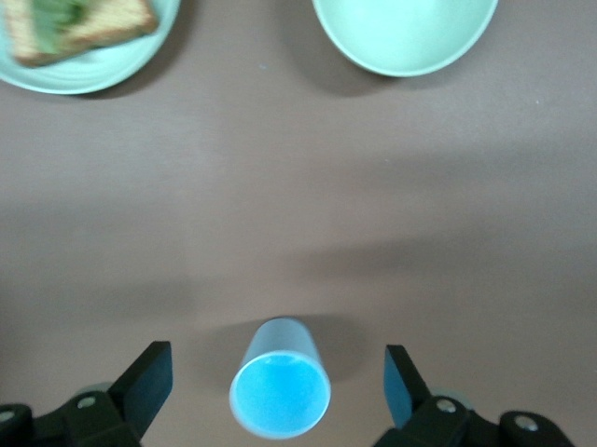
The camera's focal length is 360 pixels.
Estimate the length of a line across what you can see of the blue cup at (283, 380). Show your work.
Real size ≈ 7.6 cm
Edges: (241, 361), (329, 401)
Size in pixels = √((329 - 241)² + (401 - 361)²) = 97 px
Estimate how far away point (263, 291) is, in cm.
35.2
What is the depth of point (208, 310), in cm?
35.5
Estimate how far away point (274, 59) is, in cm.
31.0
